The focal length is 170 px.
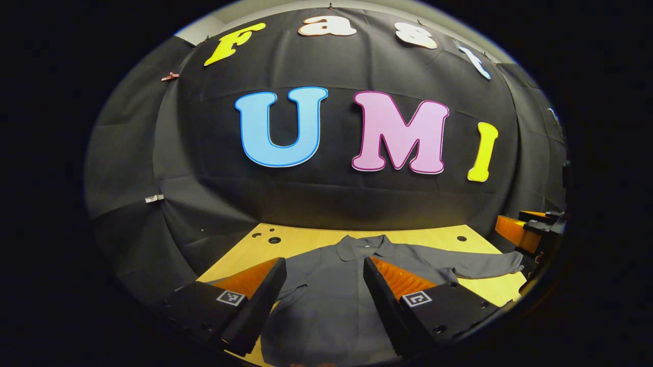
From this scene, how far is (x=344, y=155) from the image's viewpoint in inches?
21.33

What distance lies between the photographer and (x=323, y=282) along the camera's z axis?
0.395 metres

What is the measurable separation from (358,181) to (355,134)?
188 mm

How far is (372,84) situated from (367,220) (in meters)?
0.595

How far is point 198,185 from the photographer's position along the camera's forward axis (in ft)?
2.032

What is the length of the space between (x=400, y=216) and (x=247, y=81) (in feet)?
2.906

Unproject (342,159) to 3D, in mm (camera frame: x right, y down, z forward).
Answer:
(53, -112, 549)

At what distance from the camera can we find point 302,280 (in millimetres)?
400

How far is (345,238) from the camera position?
0.610m

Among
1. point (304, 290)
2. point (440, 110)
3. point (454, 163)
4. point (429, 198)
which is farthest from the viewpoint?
point (429, 198)

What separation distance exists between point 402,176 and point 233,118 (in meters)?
0.691

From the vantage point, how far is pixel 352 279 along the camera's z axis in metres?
0.403

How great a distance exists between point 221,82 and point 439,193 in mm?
1077

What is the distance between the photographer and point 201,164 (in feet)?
1.966

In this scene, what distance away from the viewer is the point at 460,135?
0.443m

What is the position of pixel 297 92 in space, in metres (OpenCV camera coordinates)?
(-0.097, -0.368, 0.457)

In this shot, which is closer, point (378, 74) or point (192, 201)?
point (378, 74)

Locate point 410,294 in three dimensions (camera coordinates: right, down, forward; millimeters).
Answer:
(54, 78, 73)

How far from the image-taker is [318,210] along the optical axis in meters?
0.661

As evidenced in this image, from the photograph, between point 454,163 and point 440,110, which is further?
point 454,163

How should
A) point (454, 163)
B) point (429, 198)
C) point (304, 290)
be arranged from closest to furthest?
point (304, 290) < point (454, 163) < point (429, 198)

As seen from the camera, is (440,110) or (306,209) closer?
(440,110)

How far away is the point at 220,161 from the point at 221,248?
0.502m
